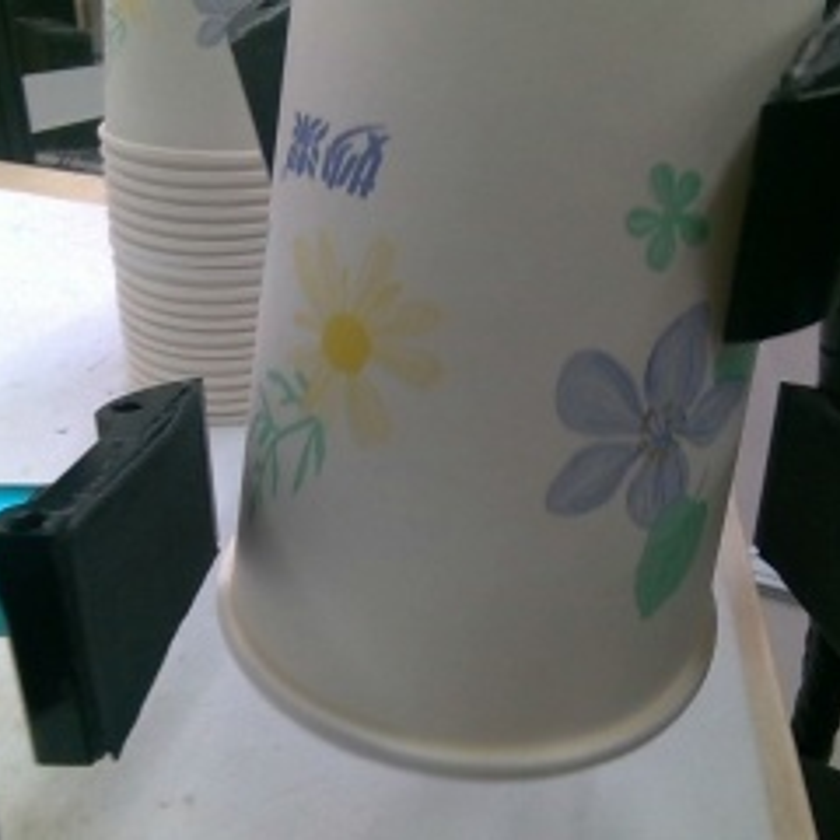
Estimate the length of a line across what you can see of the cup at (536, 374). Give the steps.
True size ~ 4.8 cm
Endpoints: (259, 342), (742, 399)
Size in pixels = sqrt((742 - 259)**2 + (399 - 342)**2) = 486 px
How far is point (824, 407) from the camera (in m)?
0.09
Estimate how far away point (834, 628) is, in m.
0.09
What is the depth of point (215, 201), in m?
0.23
